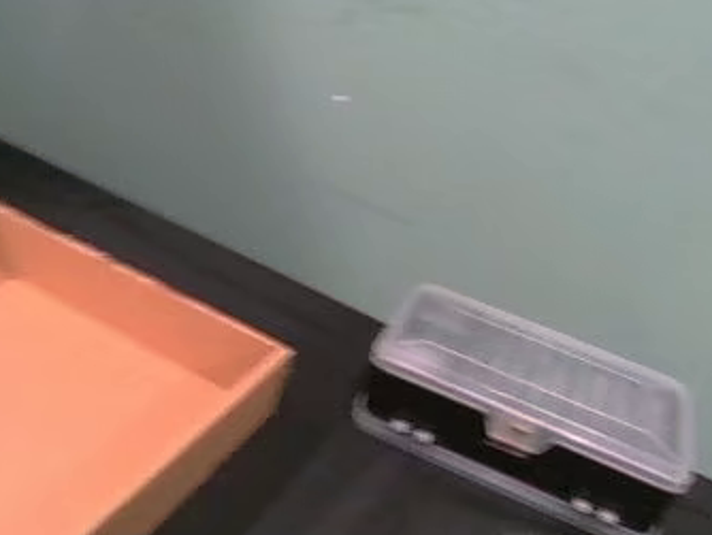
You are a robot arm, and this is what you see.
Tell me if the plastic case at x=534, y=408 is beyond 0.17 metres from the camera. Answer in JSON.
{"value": true}
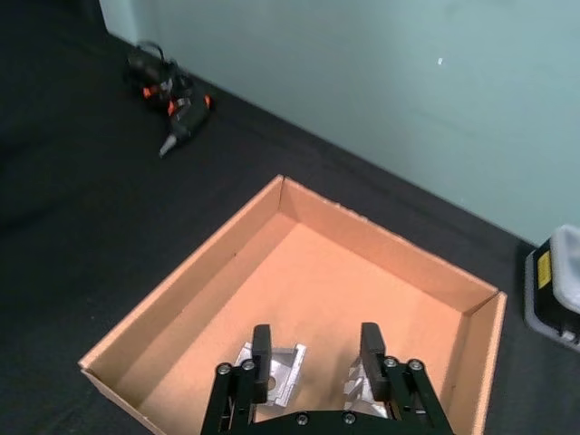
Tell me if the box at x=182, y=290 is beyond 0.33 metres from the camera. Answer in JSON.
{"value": false}
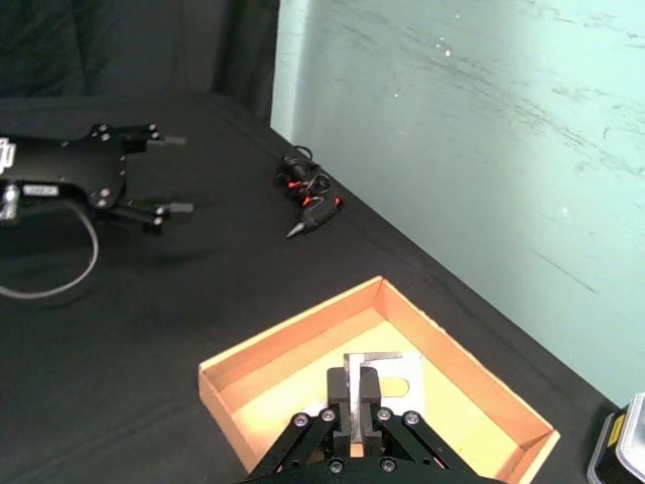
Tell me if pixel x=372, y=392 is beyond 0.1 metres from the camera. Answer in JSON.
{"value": true}
